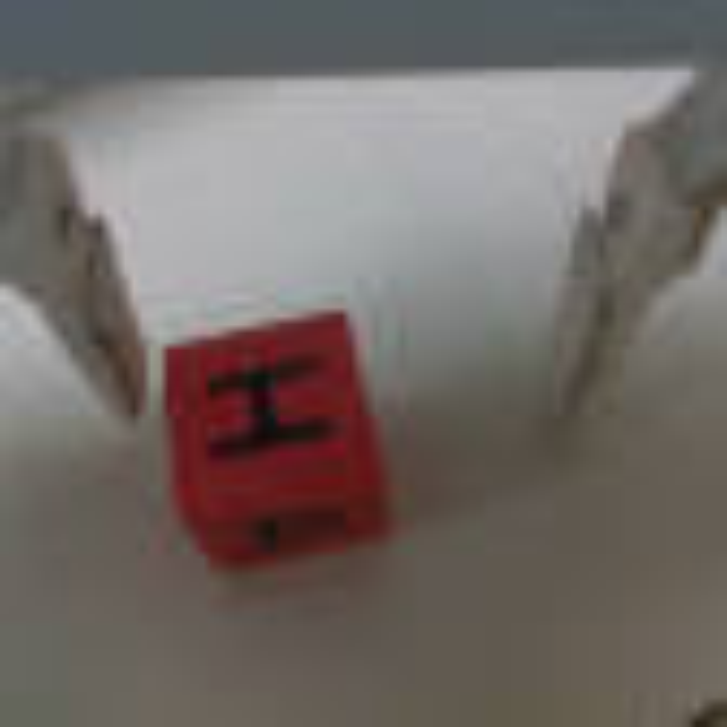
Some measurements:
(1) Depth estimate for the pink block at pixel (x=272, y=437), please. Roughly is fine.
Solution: About 16 centimetres
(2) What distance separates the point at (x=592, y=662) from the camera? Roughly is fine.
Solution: About 17 centimetres
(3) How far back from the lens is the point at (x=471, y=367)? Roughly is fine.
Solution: About 20 centimetres
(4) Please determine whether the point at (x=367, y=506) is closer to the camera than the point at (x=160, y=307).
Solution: Yes
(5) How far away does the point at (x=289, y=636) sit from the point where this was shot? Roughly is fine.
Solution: About 17 centimetres
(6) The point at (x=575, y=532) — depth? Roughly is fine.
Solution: About 18 centimetres
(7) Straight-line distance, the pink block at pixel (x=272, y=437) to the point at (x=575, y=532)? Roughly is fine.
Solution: About 7 centimetres
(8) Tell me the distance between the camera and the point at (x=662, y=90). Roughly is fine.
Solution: About 23 centimetres
